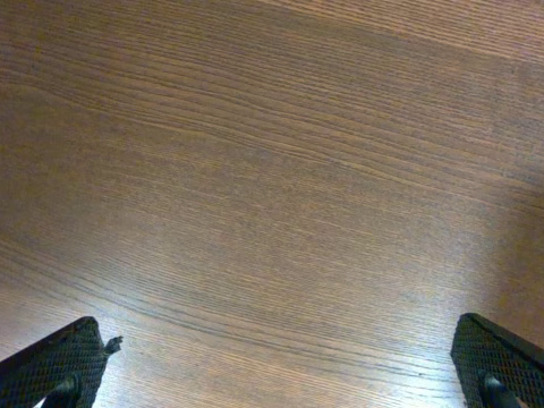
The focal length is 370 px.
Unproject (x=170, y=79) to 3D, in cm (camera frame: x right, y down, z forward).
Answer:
(-8.0, -9.8, 29.2)

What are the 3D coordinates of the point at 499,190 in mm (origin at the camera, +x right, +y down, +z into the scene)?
(173, -10, 273)

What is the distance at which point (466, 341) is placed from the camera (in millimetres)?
88

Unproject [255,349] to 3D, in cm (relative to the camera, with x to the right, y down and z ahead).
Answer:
(-1.4, 12.6, 31.7)

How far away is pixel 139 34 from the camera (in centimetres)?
29.0

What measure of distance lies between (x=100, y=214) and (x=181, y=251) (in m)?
0.077

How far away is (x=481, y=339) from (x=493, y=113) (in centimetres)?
23.8

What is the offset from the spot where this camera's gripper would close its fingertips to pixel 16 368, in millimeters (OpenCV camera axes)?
(-49, -4, -28)

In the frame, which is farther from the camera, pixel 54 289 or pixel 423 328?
pixel 54 289

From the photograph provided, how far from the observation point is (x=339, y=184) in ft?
0.944

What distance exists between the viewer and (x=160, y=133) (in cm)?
29.9

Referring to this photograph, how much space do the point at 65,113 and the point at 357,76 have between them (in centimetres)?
23.8

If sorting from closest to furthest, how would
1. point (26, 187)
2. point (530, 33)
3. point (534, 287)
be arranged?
point (530, 33)
point (534, 287)
point (26, 187)

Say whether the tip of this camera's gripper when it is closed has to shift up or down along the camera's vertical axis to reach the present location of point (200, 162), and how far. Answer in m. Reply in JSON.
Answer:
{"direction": "up", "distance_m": 0.067}

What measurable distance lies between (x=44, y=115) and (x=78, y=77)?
44mm

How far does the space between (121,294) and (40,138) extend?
5.83 inches

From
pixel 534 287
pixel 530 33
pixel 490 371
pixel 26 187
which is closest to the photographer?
pixel 490 371

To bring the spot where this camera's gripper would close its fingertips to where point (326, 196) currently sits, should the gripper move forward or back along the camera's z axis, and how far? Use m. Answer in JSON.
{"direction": "forward", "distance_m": 0.195}

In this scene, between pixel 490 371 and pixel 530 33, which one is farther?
pixel 530 33

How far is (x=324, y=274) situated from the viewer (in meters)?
0.300

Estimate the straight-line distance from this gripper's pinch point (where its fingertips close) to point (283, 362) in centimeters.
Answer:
24.3

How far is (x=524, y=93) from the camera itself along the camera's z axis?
10.26 inches

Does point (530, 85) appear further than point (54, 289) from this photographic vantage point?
No

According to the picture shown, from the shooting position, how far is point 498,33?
0.257 meters

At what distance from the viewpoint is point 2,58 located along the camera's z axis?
0.307 m

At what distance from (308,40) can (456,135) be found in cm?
13.2

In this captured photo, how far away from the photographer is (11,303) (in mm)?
340
